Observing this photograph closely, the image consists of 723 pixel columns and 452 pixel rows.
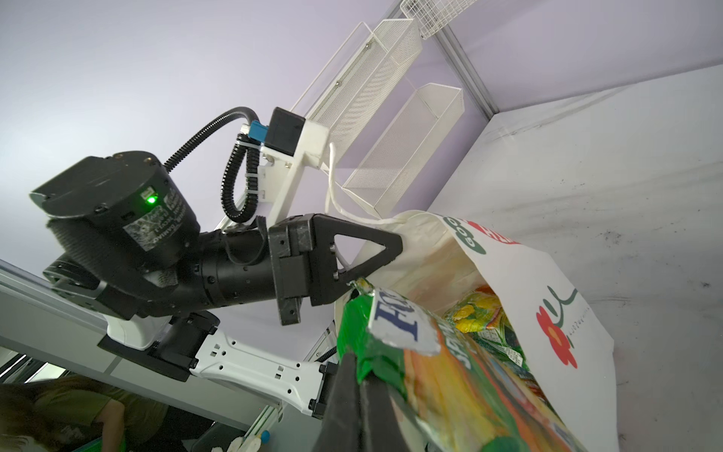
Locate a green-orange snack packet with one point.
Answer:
[450, 376]

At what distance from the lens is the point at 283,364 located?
0.40 m

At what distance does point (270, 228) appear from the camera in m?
0.17

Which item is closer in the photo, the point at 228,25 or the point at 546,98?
the point at 228,25

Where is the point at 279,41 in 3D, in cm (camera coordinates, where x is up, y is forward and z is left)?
(37.0, 56.6, 17.2)

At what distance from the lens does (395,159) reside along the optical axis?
26.85 inches

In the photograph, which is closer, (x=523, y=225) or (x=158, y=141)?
(x=523, y=225)

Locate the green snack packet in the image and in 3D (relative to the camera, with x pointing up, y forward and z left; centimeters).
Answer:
(375, 352), at (-4.1, 8.2, -0.6)

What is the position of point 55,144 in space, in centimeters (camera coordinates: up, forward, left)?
(13.1, 47.9, 57.1)

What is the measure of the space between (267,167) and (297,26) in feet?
1.74

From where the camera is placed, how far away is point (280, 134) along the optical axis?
0.19 m

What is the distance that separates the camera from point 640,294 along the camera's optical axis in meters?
0.30

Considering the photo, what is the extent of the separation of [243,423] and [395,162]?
1.01 m

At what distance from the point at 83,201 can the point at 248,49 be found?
544 millimetres

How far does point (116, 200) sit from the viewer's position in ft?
0.43

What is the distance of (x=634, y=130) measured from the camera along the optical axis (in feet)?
1.39

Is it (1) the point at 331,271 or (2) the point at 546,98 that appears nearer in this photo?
(1) the point at 331,271

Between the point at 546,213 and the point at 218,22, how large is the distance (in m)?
0.73

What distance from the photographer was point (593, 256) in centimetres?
36.3
